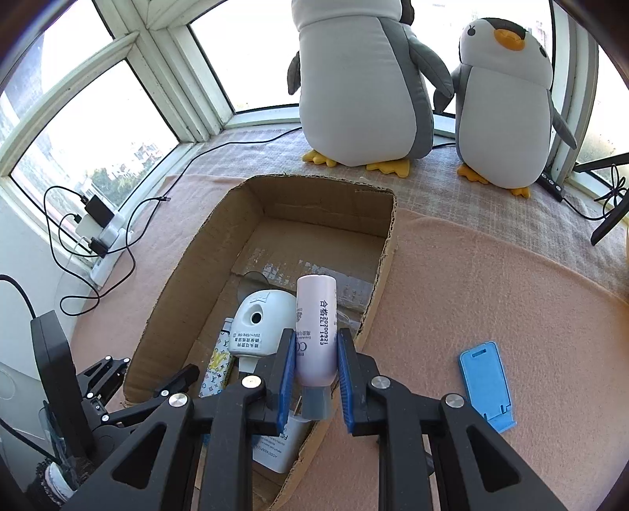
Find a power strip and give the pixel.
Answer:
(103,269)

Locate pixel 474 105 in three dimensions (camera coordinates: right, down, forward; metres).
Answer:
(0.166, -0.176, 0.168)

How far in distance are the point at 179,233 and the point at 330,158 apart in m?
0.249

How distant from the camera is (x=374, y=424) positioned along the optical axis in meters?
0.064

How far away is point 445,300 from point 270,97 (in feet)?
1.663

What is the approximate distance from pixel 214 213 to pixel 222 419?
0.209 metres

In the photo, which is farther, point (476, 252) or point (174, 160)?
point (174, 160)

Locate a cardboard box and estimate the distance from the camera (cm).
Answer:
[189, 275], 21.2 cm

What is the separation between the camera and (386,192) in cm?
17.6

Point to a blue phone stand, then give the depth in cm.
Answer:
(488, 385), 13.9 cm

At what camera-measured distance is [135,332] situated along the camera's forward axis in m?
0.262

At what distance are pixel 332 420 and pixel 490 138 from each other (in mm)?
313

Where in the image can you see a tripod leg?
(609,220)

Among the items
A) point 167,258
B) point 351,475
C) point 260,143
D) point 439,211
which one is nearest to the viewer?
point 351,475

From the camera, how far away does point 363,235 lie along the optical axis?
23.3cm

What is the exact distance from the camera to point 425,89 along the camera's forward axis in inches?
7.99

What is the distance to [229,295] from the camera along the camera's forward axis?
9.55 inches

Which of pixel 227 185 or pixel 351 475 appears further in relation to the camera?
pixel 227 185

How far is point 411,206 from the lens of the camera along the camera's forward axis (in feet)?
0.804

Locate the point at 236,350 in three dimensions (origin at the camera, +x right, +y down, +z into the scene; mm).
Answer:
(-54, 53, 154)

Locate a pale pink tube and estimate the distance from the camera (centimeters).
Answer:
(317, 330), 11.0 centimeters

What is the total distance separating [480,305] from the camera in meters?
0.175
